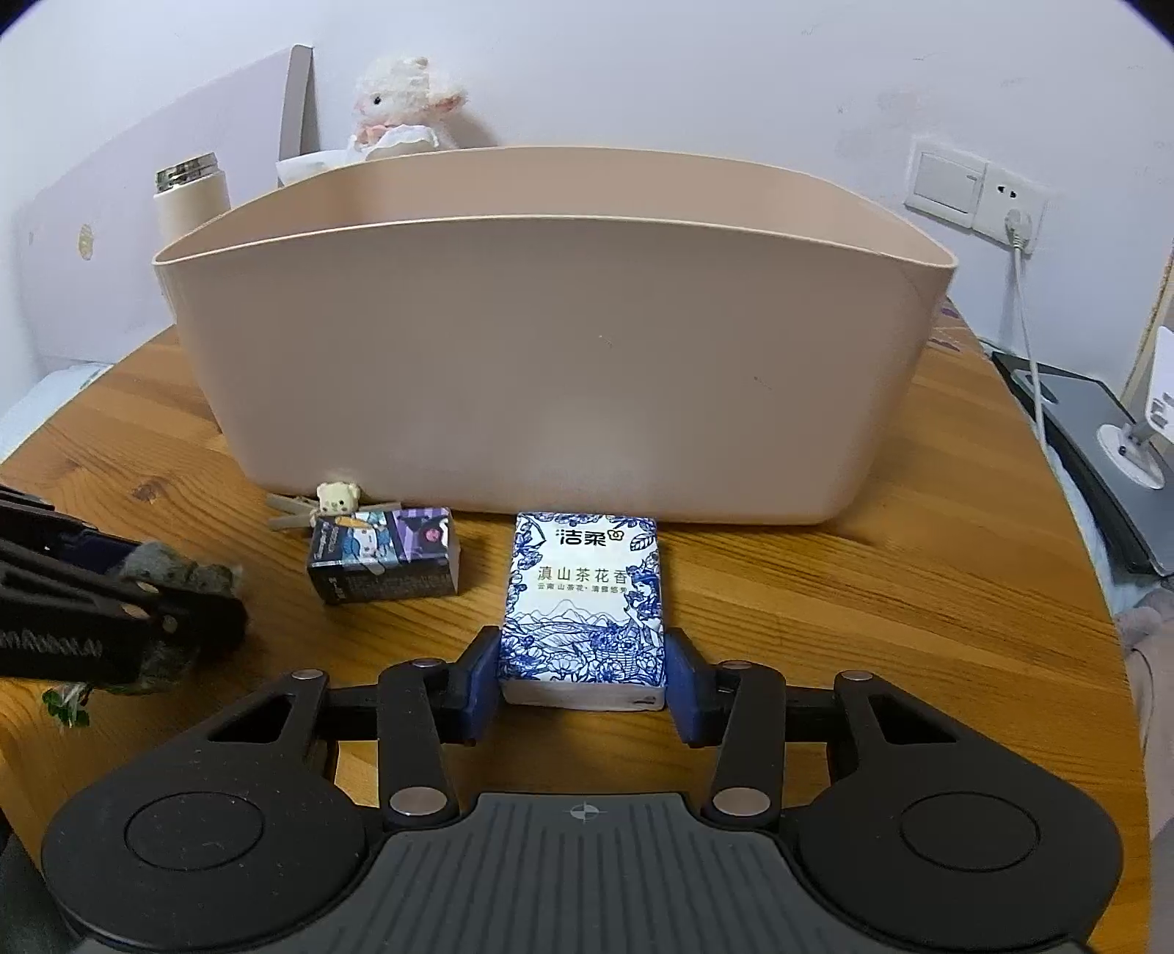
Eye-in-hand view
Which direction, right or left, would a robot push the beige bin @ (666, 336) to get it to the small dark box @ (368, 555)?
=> left
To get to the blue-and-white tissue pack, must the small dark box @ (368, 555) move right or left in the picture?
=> right
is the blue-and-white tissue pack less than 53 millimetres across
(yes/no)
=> yes
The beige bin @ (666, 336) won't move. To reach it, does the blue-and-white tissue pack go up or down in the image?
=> up
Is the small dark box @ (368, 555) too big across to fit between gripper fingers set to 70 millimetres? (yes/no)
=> no
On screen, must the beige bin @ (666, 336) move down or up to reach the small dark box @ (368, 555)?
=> down
